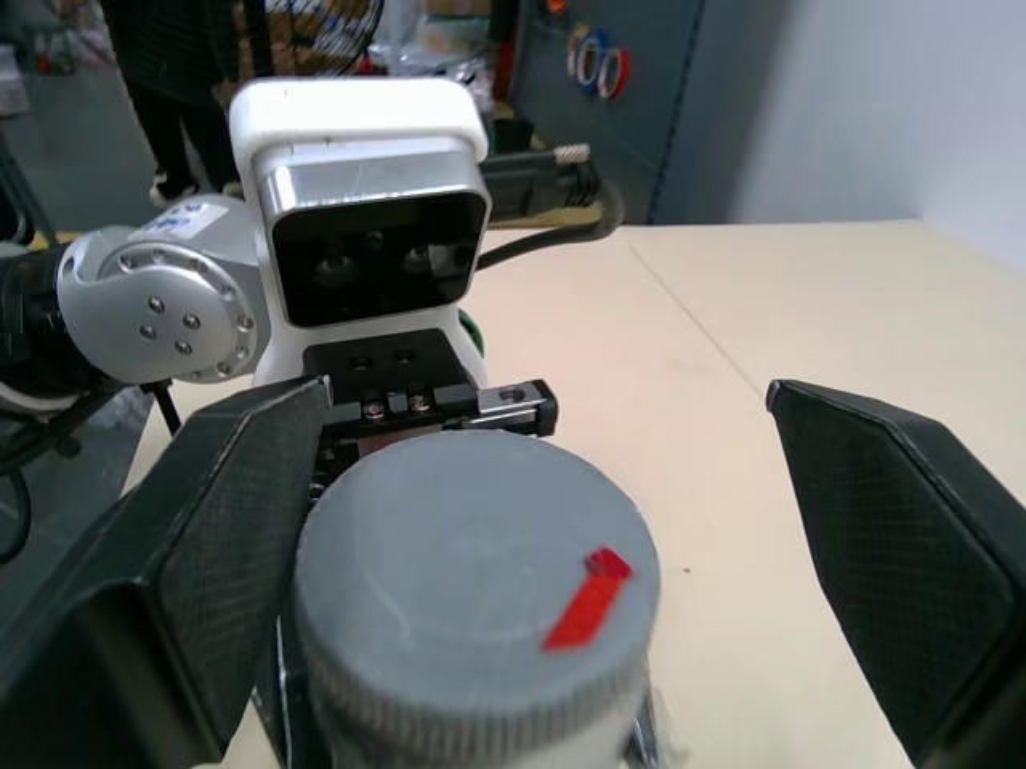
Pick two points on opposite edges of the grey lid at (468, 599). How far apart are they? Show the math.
True span ≈ 4.4 cm
Edge pixels: (295, 599), (659, 599)
Span in the image = 659 − 295 = 364 px
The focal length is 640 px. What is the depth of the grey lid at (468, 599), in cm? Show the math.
Distance from the camera = focal length × true span / span in the image = 640 × 4.4 / 364 = 7.7 cm
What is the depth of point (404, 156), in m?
0.123
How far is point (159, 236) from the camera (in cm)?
20.8
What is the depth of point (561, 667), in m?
0.066
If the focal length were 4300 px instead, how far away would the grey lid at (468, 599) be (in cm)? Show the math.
Distance from the camera = focal length × true span / span in the image = 4300 × 4.4 / 364 = 52.0 cm
